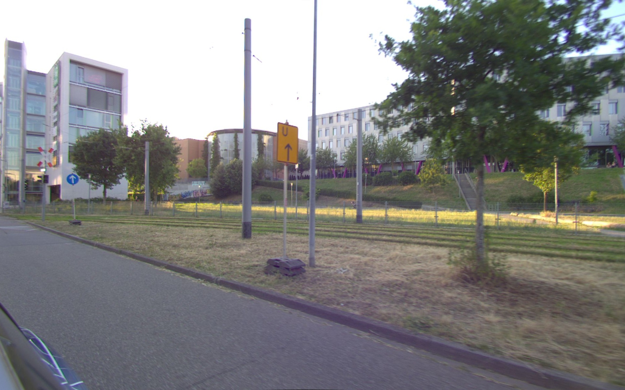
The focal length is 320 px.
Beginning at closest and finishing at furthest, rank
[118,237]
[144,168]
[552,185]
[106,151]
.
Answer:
[118,237] < [552,185] < [144,168] < [106,151]

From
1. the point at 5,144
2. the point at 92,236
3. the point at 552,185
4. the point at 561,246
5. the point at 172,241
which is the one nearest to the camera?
the point at 561,246

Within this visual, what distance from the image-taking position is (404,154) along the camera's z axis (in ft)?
235

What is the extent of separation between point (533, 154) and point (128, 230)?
1587cm

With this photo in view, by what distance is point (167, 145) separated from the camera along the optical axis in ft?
114

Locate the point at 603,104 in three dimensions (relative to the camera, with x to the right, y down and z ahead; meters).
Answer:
(3.57, -1.05, 3.93)

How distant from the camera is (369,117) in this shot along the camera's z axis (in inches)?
214

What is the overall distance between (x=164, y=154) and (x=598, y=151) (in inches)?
1431

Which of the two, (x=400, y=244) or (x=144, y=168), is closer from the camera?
(x=400, y=244)

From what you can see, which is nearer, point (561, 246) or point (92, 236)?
point (561, 246)

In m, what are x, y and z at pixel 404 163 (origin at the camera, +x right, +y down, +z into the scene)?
(22.27, -6.82, 74.47)

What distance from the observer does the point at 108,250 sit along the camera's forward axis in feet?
32.6

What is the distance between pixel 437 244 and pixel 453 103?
18.1 feet

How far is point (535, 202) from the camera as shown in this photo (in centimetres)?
4222

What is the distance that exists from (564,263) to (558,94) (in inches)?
147

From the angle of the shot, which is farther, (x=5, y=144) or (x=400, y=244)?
(x=5, y=144)

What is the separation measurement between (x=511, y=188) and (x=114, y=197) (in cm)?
6575

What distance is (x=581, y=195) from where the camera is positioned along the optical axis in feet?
140

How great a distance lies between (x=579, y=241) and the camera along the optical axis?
9.98 meters

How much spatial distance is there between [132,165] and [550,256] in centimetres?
3472

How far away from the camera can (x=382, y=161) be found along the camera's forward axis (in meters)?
71.8

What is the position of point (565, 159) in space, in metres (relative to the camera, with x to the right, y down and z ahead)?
(4.09, -0.53, 5.16)

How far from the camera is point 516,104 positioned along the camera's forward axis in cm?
420
